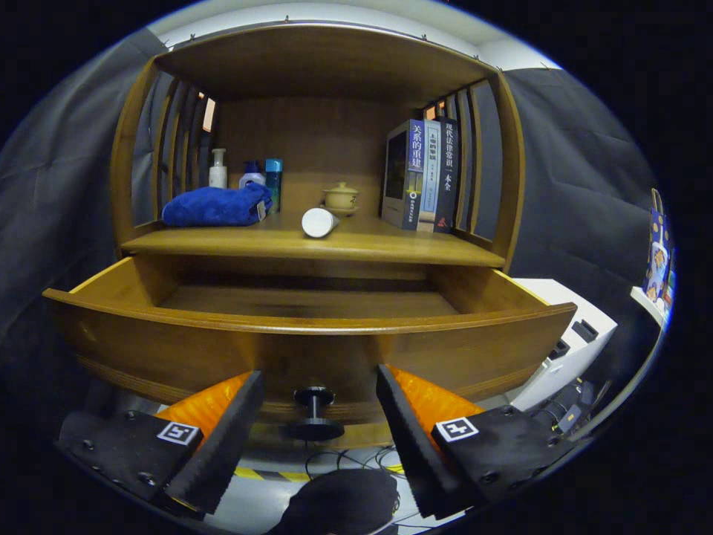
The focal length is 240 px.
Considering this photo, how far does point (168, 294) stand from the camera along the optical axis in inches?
13.05

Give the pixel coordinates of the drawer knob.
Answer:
[314,412]

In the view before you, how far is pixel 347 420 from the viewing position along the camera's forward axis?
0.167 m

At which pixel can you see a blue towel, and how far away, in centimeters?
(215,206), 33.9 centimeters

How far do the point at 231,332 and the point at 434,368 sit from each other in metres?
0.147

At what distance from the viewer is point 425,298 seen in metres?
0.450

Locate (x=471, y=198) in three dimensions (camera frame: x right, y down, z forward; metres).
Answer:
(0.221, -0.147, 0.406)

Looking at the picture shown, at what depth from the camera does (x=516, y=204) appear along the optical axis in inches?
11.09

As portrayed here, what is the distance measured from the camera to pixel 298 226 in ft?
1.290

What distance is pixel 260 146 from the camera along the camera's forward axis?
1.709 ft

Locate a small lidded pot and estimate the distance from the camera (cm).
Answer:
[341,197], 53.2 cm

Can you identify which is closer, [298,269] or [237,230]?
[237,230]

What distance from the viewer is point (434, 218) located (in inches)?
18.20

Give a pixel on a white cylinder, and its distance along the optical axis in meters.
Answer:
(319,222), 0.305 meters

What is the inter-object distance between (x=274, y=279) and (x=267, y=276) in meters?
0.017

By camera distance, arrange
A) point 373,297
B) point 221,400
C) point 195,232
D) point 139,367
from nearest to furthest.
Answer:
point 221,400, point 139,367, point 195,232, point 373,297

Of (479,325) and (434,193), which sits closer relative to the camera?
(479,325)

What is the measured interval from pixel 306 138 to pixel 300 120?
0.063 meters

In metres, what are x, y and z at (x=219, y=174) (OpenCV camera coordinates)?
(-0.321, -0.267, 0.483)

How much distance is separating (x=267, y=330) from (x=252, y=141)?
0.606m

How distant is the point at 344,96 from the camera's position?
0.502m
